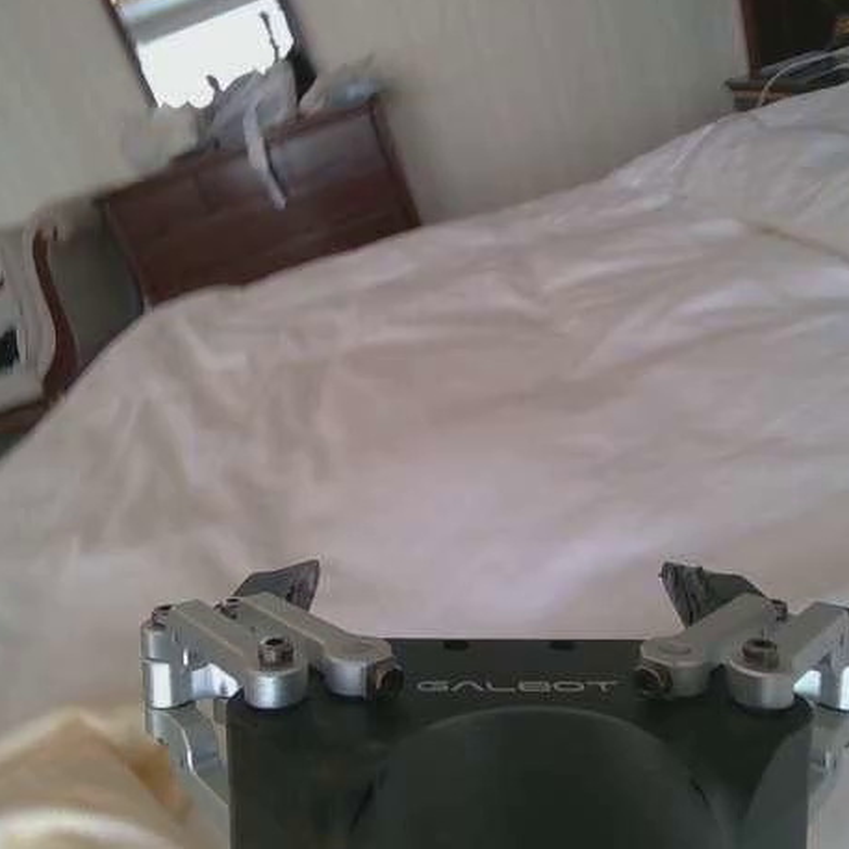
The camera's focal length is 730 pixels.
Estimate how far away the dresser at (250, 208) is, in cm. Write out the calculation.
Physical size ≈ 113.9 cm
Endpoints: (124, 250), (397, 161)
Size in pixels = √((397 - 124)² + (250 - 161)²) = 287 px
Depth = focal length × physical size / size in pixels = 730 × 113.9 / 287 = 289.7 cm
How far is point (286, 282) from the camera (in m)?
1.423
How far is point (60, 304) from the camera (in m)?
2.691
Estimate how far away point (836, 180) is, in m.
0.750
